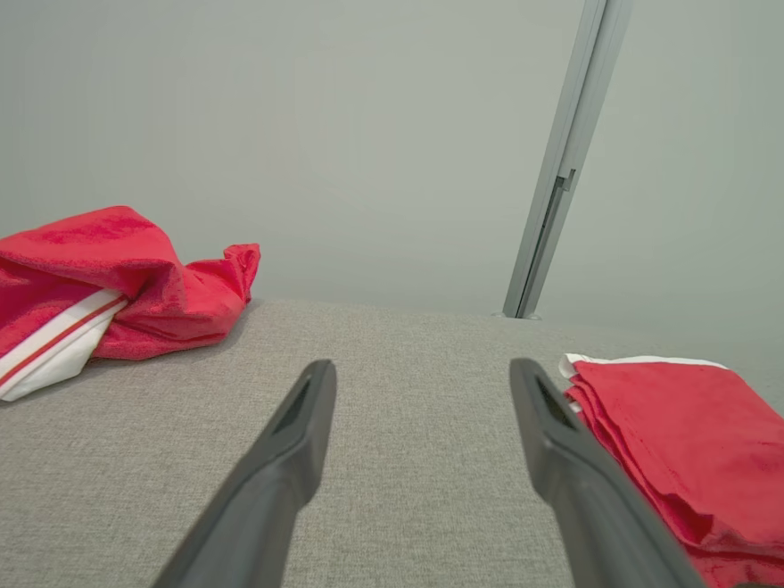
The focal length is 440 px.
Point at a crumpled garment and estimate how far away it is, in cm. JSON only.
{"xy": [76, 295], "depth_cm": 27.5}
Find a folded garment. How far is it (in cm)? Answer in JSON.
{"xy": [720, 465], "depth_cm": 24.8}
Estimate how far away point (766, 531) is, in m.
0.208
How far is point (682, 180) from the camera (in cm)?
72.6
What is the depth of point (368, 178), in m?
0.662
